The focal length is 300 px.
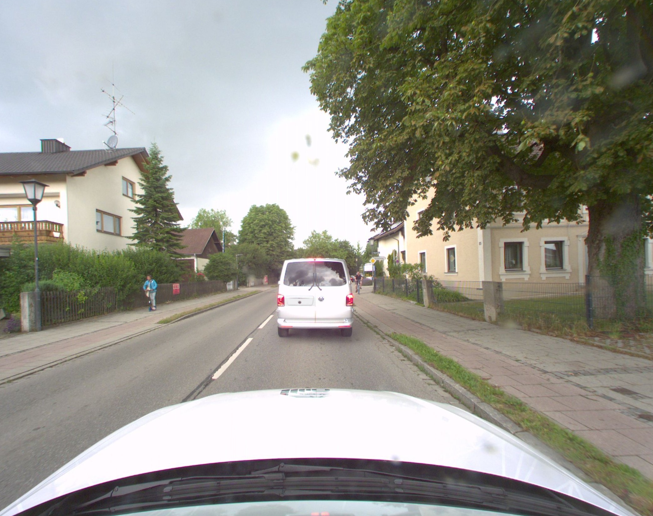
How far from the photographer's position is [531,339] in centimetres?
616

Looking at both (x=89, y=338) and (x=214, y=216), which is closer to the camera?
(x=89, y=338)

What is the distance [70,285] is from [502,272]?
1785 centimetres

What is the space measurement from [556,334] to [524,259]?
33.2 ft

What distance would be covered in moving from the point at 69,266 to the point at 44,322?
13.7 feet

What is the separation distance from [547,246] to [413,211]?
8.60m

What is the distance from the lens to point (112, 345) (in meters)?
6.56

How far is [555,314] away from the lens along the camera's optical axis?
7489 mm

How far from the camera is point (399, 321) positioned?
9.69 metres

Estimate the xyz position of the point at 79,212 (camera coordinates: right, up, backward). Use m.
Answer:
(-13.43, 2.44, -15.41)

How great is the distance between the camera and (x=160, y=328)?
8.69 metres

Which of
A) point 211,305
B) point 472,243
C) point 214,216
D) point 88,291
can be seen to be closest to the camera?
point 88,291

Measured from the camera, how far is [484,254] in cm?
1499

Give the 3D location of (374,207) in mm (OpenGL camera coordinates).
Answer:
(1405, 1506, -9471)

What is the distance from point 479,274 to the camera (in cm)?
1540

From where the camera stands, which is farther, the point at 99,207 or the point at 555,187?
the point at 99,207

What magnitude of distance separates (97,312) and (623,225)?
1531 cm

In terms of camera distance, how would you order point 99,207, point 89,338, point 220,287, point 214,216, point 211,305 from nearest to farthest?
point 89,338 → point 211,305 → point 99,207 → point 220,287 → point 214,216

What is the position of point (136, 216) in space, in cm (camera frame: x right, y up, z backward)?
(-1385, 292, -2095)

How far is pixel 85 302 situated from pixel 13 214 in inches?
431

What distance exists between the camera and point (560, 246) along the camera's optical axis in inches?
617

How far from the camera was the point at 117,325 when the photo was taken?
9028 mm

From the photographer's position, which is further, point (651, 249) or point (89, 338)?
point (651, 249)
